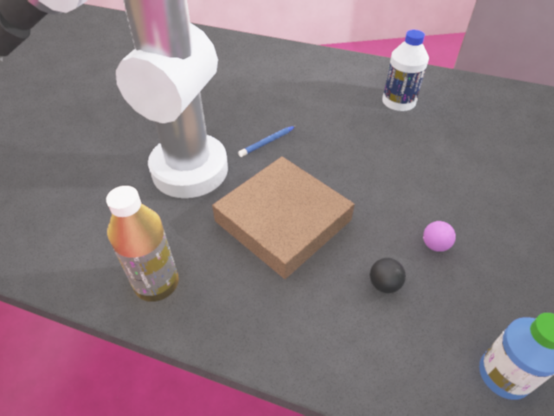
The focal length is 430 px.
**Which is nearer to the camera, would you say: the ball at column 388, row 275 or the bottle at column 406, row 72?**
ball

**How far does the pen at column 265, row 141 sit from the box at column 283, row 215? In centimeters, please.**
18.9

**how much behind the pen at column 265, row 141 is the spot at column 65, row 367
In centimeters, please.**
69.5

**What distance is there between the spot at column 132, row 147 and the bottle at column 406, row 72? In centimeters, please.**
47.9

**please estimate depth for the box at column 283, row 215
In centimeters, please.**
57.9

